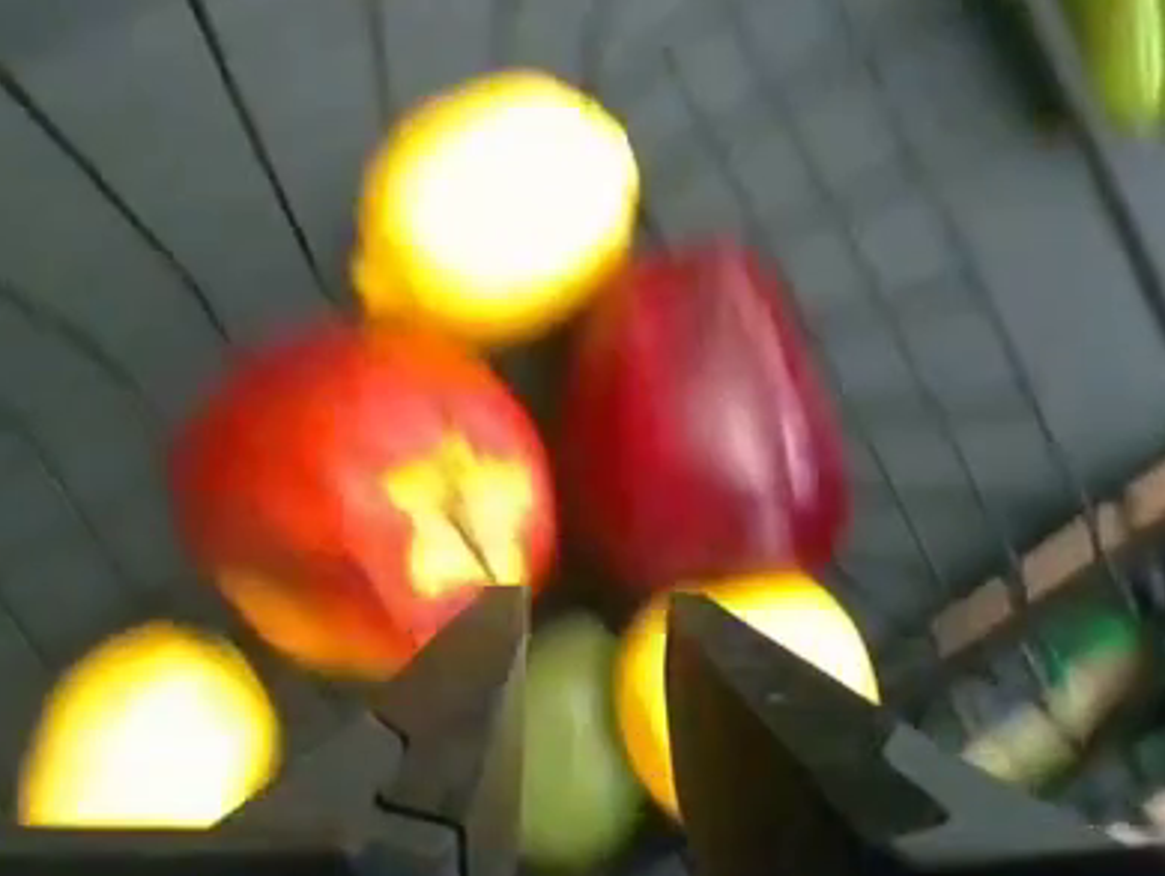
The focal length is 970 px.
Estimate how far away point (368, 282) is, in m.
0.225
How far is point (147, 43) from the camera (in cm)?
24.3
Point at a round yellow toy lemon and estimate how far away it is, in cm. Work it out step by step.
Location: (159, 733)
Opposite edges: (40, 725), (279, 725)
Size in pixels = 279 - 40 = 239 px
Actual size ≈ 5.3 cm
Distance = focal length × actual size / size in pixels = 970 × 5.3 / 239 = 21.5 cm
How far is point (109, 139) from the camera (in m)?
0.244
